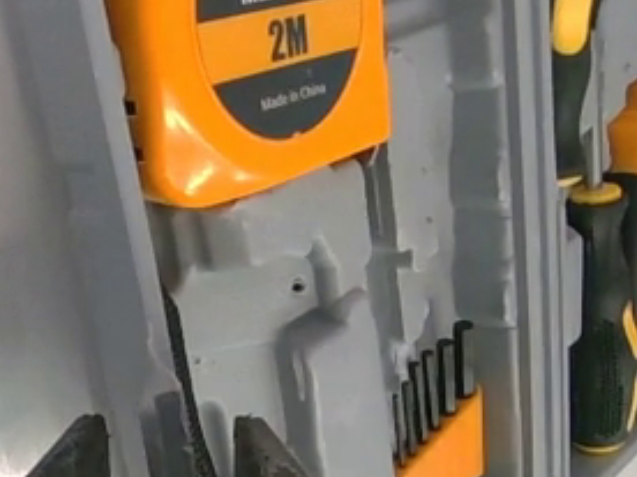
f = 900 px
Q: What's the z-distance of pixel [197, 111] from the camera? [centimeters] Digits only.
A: 14.2
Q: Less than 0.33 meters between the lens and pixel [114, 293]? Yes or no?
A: Yes.
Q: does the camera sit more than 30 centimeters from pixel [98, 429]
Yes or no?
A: No.
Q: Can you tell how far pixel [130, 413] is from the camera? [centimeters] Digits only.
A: 15.7
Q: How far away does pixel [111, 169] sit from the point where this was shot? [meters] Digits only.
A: 0.135
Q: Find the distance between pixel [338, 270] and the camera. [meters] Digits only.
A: 0.189
